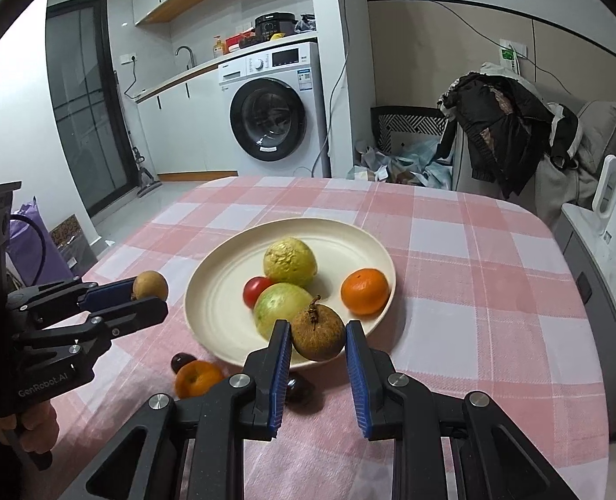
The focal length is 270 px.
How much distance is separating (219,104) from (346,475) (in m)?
2.023

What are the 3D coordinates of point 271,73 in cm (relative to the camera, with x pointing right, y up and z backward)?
(-20.3, 94.7, -120.9)

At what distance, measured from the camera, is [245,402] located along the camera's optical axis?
6.9 centimetres

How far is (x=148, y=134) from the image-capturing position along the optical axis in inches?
86.46

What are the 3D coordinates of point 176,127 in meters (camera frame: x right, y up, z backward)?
(-1.133, 1.073, -1.964)

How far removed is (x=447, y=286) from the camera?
23.2 cm

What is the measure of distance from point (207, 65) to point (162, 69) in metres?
1.336

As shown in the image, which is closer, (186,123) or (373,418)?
(373,418)

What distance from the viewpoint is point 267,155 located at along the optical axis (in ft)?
4.886

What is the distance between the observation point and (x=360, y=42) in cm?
118.8

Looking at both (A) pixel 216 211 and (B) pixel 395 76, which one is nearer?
(A) pixel 216 211

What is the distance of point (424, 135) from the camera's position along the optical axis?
1.563 metres

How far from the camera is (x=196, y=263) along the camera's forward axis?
32.5cm

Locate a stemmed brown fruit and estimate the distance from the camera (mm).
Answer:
[317,333], 105 mm

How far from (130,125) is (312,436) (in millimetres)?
2971

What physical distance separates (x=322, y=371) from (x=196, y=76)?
2131 millimetres

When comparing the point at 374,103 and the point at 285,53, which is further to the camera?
the point at 374,103

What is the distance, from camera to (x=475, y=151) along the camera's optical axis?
75.8cm
